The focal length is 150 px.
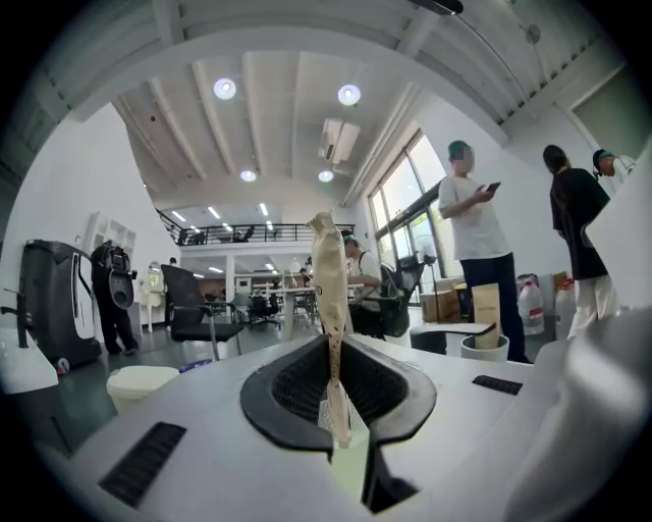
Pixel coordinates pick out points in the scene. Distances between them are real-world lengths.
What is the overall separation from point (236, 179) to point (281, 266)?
13.218ft

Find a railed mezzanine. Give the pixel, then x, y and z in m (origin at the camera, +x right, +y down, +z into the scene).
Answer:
(239, 236), at (-3.383, -0.911, 5.301)

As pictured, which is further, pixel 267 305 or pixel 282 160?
pixel 282 160

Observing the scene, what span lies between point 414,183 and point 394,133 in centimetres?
144.1

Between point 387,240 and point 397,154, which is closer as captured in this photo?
point 397,154

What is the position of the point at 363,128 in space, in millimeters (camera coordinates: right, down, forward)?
(1000, -3945, 3759)

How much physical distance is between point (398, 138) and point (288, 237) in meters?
4.63

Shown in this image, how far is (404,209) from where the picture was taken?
3.70 metres

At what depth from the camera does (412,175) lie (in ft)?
11.17

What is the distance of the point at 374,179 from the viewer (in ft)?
15.01

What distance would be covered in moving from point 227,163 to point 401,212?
6061mm

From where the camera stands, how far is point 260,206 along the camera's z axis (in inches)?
217.61

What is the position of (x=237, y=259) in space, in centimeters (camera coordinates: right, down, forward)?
(-349.7, -2.7, 537.0)

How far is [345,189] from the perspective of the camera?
244.58 inches

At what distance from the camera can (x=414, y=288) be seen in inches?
49.47

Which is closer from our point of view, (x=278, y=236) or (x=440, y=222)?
(x=440, y=222)

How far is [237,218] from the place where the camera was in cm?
586.1

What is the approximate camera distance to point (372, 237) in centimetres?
510.3
